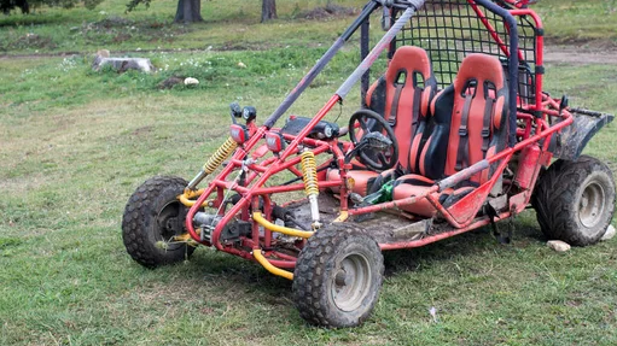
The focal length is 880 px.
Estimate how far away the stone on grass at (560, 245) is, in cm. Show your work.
Opposite edges: (546, 242), (570, 249)
Physical size ≈ 20.7 cm
Size in pixels = √((570 - 546)² + (249 - 242)²) = 25 px
Distance from the camera = focal length · physical size / size in pixels = 880 · 20.7 / 25 = 728.6 cm
